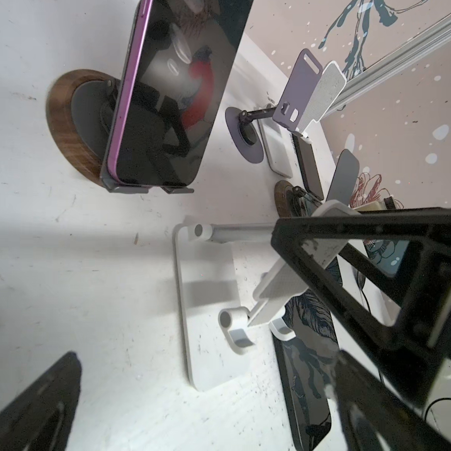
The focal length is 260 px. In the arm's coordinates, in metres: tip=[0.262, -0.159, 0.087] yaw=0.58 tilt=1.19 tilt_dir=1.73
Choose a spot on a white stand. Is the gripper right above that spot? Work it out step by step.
White stand: pixel (204, 321)
Spot straight below the gripper: (103, 369)
Offset right in the image ≈ 0.075 m
Offset up in the image ≈ 0.032 m
Image right, in the arm's axes = (cos(yaw), sin(yaw)) = (cos(0.58), sin(0.58)) = (0.836, 0.548)
Image up, in the arm's axes = (-sin(yaw), cos(yaw)) = (-0.548, 0.836)
Move = offset right × image right + offset up × image up = 0.075 × (0.836, 0.548) + 0.032 × (-0.548, 0.836) = (0.045, 0.068) m
New position = tip + move = (0.262, -0.159) + (0.045, 0.068) = (0.307, -0.091) m
Length of the move = √(0.045² + 0.068²) = 0.082 m
Lined up (within 0.02 m)? 0.082 ≥ 0.02, so no
